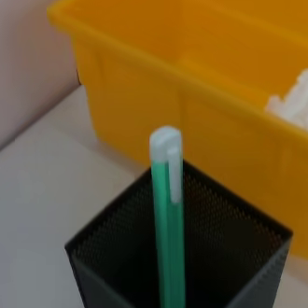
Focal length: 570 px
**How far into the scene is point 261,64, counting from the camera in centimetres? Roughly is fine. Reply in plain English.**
The distance from the camera to point 261,64 is 42 centimeters.

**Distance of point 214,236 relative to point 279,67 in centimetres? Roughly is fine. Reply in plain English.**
Measured in 3D, the distance from point 279,67 to point 214,236 is 17 centimeters.

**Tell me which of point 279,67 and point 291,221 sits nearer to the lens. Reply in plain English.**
Between point 291,221 and point 279,67, the nearer to the camera turns out to be point 291,221.

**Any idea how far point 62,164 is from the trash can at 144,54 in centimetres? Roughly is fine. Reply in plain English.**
The distance from point 62,164 to the trash can at 144,54 is 13 centimeters.

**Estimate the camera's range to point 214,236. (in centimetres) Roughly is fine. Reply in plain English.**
The z-distance from the camera to point 214,236 is 28 centimeters.

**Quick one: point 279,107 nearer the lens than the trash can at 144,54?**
no

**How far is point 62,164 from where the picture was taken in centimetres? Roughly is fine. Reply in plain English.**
Point 62,164 has a depth from the camera of 40 centimeters.

